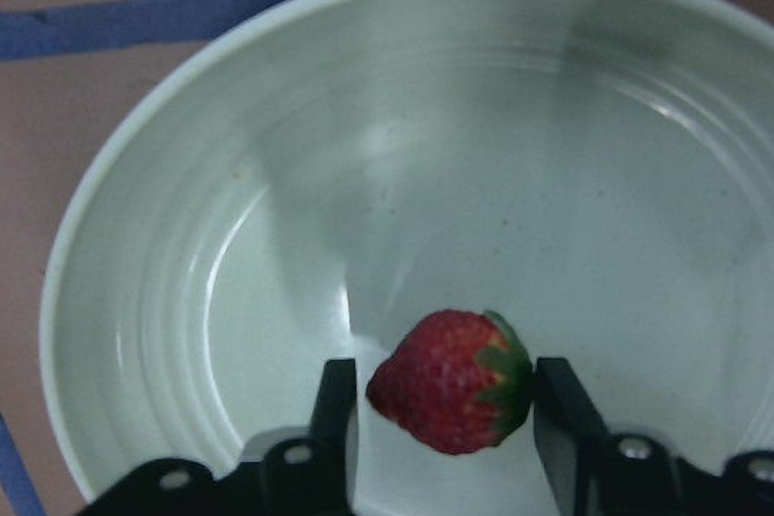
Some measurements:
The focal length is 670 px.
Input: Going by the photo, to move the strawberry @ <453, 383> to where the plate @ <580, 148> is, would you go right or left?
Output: right
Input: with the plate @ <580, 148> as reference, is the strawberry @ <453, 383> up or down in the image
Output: down
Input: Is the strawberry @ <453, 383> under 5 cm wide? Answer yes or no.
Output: yes
